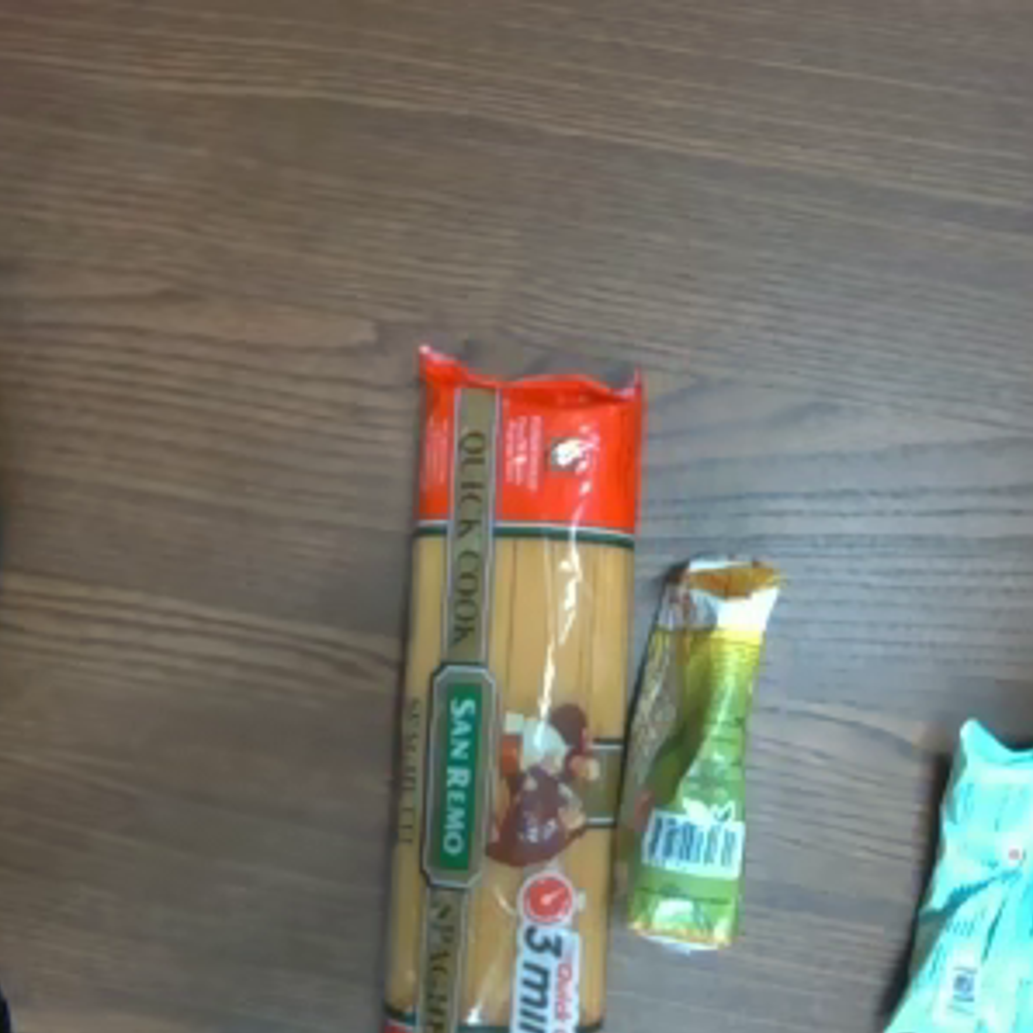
(1) real length of the small green packet near 684,812, in millimetres? A rough figure will do.
Solution: 139
(2) For this image, determine the depth of the orange spaghetti pack. Answer in millimetres. A rough figure will do.
Solution: 410
